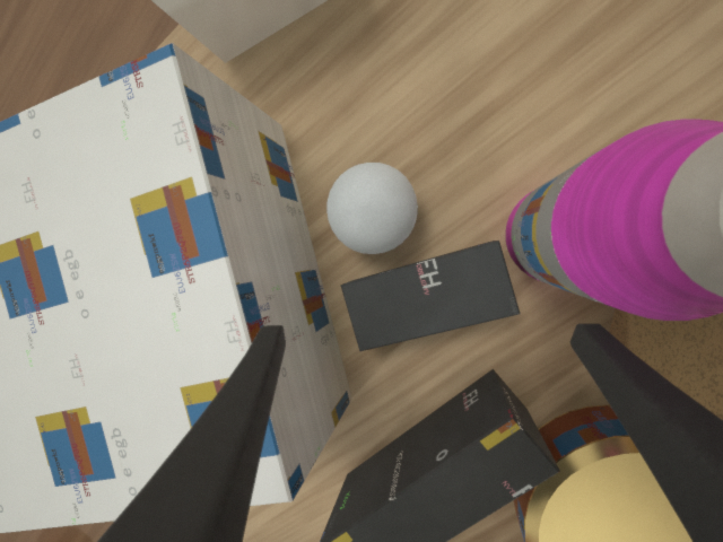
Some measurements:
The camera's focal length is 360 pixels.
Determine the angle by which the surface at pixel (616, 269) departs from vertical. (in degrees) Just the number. 22
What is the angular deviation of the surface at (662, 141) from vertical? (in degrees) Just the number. 22
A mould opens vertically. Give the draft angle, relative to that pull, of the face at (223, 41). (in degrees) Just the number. 0
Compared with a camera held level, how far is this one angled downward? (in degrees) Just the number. 77
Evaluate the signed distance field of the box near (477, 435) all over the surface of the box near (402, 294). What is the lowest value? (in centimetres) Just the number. 3
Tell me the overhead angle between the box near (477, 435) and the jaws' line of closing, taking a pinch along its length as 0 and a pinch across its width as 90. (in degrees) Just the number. 41
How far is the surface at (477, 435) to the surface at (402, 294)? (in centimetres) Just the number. 6
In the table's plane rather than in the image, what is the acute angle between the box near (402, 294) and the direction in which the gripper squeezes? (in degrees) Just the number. 16
